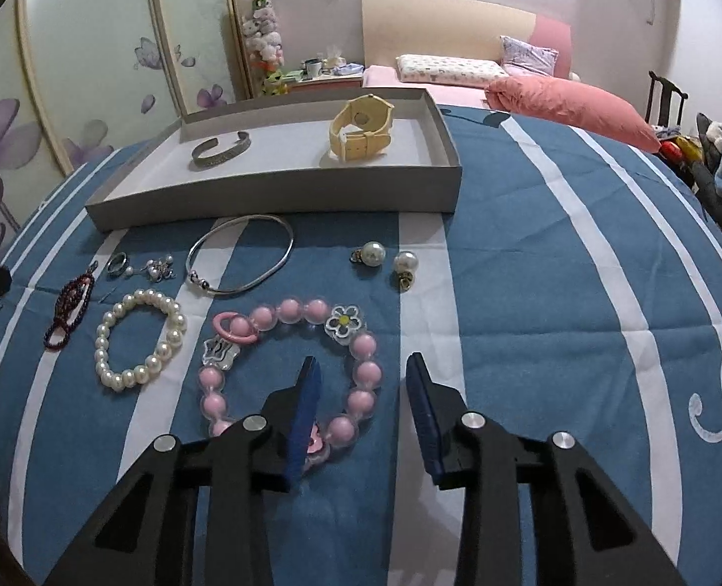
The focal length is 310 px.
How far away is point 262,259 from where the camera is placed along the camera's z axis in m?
0.175

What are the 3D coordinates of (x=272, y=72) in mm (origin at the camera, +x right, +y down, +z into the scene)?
(-601, -1478, 1617)

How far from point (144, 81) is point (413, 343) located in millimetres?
1587

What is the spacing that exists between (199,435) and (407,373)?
0.095m

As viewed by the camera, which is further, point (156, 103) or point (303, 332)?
point (156, 103)

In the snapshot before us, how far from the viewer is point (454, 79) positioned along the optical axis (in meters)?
1.339

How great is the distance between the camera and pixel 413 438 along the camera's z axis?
4.31 inches

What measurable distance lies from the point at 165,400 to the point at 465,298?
15.9 cm

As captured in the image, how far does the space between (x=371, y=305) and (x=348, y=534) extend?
0.343 ft

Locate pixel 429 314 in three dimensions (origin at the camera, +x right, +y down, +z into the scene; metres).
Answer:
(0.033, 0.010, 0.145)

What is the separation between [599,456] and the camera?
9.0 centimetres

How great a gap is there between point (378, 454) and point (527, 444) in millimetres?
59

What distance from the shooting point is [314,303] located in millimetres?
143

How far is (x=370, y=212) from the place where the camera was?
19.6 centimetres

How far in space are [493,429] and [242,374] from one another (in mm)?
108

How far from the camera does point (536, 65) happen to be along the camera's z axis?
53.37 inches

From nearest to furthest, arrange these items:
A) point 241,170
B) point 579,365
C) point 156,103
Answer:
point 579,365, point 241,170, point 156,103

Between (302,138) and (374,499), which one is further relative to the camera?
(302,138)

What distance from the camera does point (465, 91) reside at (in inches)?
50.57

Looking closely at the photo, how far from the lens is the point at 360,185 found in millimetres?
179

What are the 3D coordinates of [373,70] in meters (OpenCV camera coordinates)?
(0.077, -1.407, 1.572)

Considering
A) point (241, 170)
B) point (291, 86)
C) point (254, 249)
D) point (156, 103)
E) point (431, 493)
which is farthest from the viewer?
point (291, 86)
